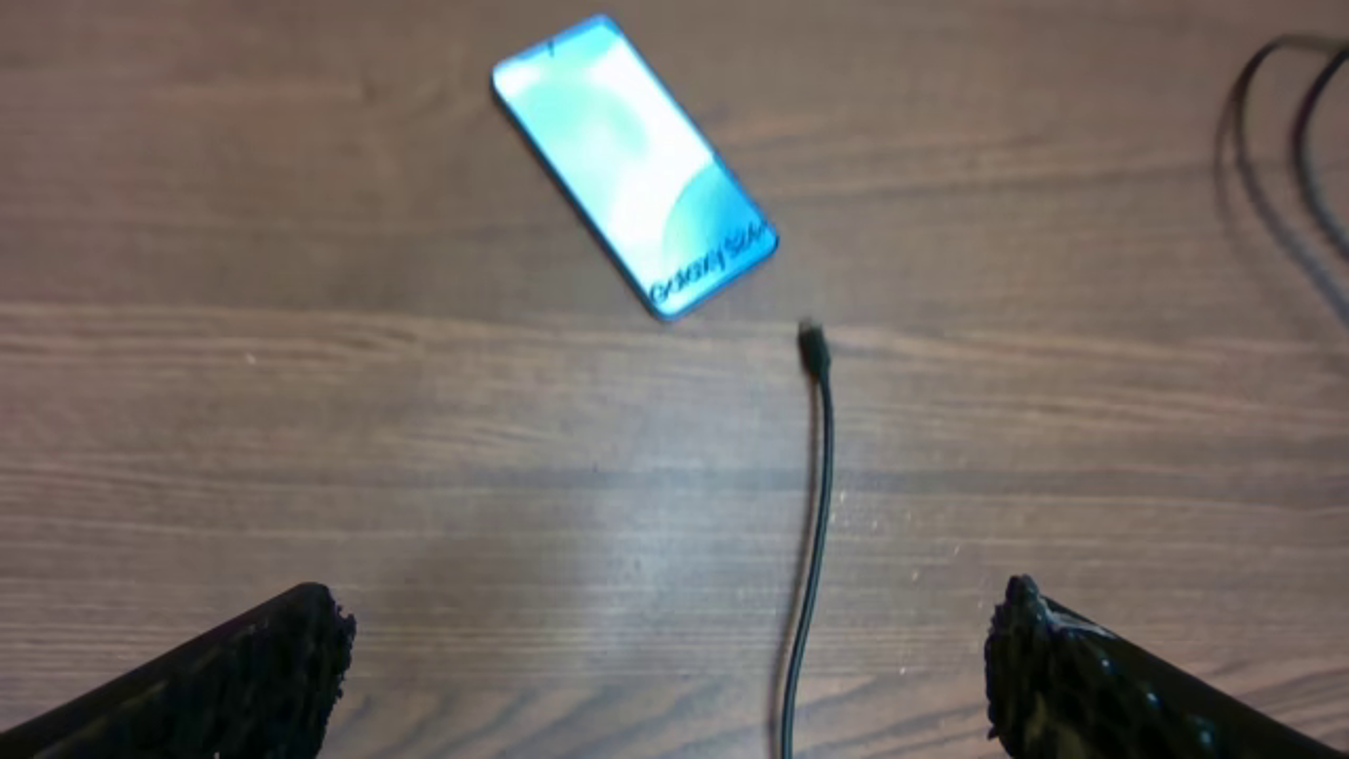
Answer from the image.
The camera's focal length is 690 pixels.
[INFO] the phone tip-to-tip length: 15.8 centimeters
